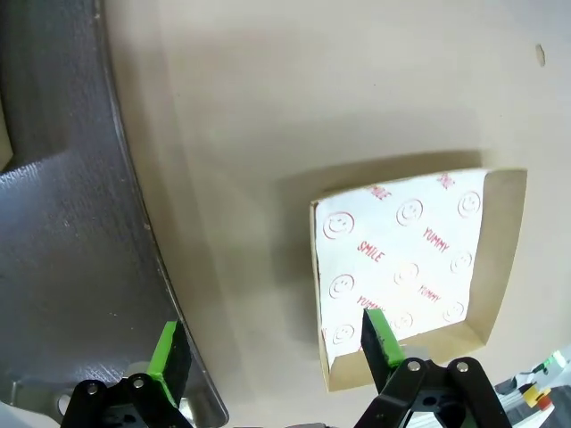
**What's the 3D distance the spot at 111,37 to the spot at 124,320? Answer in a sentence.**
It's about 6.9 in.

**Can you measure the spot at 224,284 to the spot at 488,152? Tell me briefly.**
Close to 7.6 in.

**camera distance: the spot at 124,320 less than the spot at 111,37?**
No.

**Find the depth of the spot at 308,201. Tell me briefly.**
Depth: 7.1 in.

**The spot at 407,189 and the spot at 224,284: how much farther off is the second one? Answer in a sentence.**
The spot at 224,284 is 1.0 in farther back.

